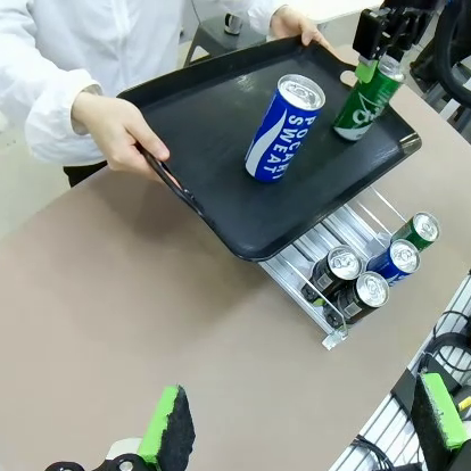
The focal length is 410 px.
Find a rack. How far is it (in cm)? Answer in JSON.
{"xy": [355, 225], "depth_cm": 72.8}
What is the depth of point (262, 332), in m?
0.614
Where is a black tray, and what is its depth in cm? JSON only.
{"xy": [206, 108], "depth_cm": 55.0}
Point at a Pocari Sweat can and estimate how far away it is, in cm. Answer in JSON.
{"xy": [297, 102], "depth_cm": 42.1}
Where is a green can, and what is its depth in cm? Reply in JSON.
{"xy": [365, 105], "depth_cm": 51.1}
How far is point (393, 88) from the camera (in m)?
0.482
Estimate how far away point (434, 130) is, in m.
0.936
